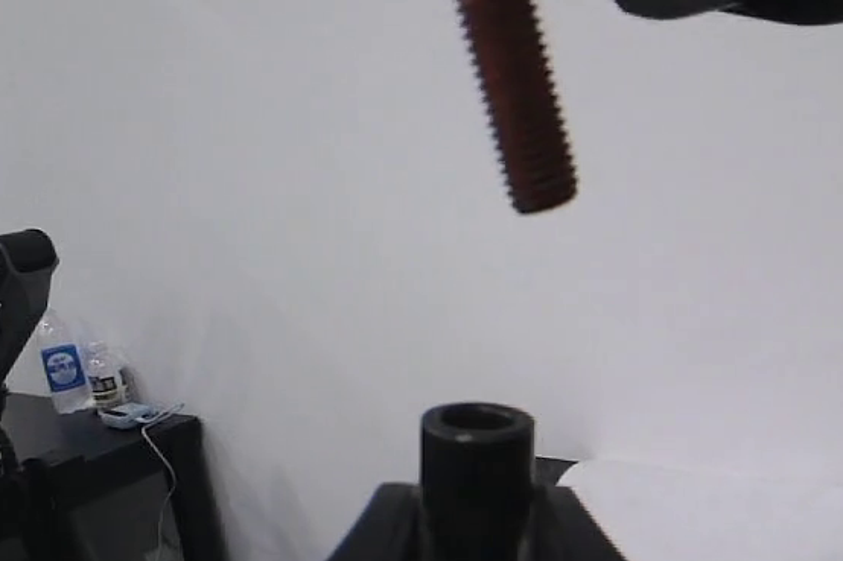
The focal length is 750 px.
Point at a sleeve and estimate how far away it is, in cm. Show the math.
Location: (475, 455)
Edges: (422, 525), (527, 525)
Span in the image = 527 - 422 = 105 px
Physical span ≈ 1.5 cm
Depth = focal length × physical span / span in the image = 750 × 1.5 / 105 = 10.7 cm
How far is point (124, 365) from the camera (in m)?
1.550
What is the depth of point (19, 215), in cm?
162.2
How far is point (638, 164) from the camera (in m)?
0.722
